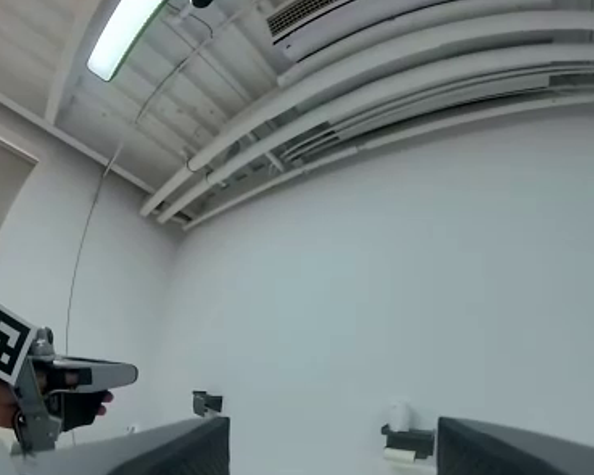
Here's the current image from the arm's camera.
**Along the viewing direction, how far away is the surface at (132, 322)? No need to be exact.**
1.8 m

**How far is it from the surface at (132, 322) over to the surface at (192, 263)? No need to be exact.**
0.7 m

**does the surface at (193, 205) sit further than 4.4 m away from the lens
Answer yes or no.**
no

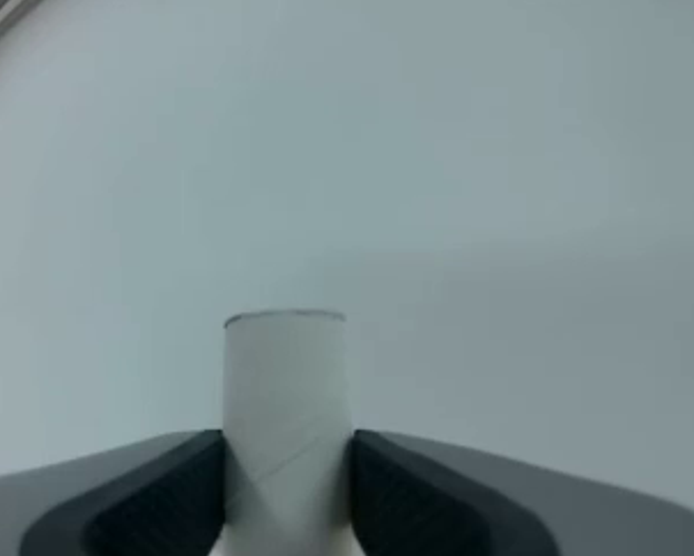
**Along the viewing direction, how far away is the bare cardboard tube at (288, 449)? No need to be exact.**
0.1 m

**How far is it from the bare cardboard tube at (288, 449) over to the surface at (384, 389)? No need to be exact.**
0.2 m

**does the surface at (440, 210) sit further than 0.4 m away from the lens
Answer yes or no.**
no

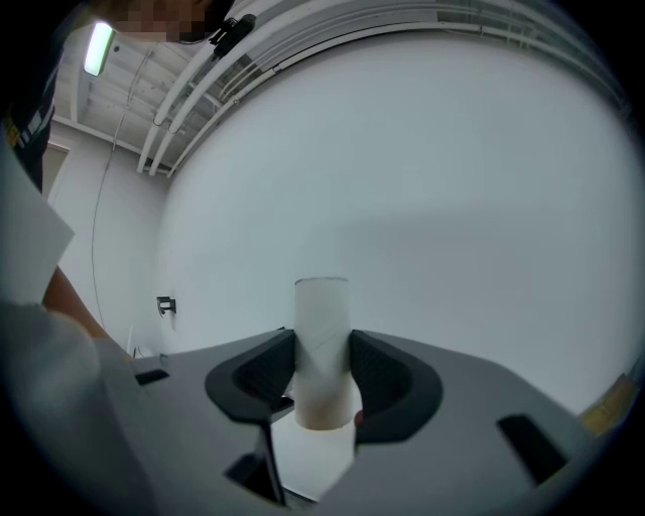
**Along the viewing direction, how far away is the surface at (273, 222)? No need to be exact.**
0.4 m

**How far is it from the surface at (321, 160) over to the tube at (323, 347)? No need to be exact.**
0.4 m

**does the surface at (291, 358) sit further than 0.2 m away from the lens
Answer yes or no.**
no

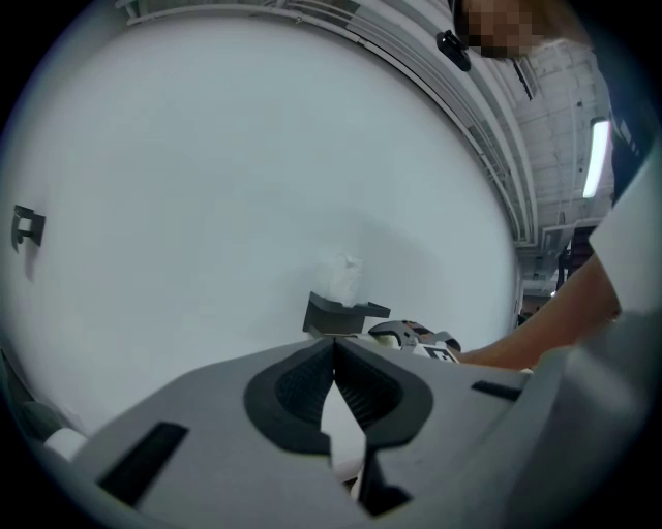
**Along the viewing direction, how far away is the roll at (341, 278)? No need to be exact.**
0.3 m

**How far is it from the surface at (239, 261) over to the surface at (358, 228)? No need to be exact.**
0.3 m

**does the surface at (199, 315) sit further than 0.1 m away from the lens
Answer yes or no.**
yes

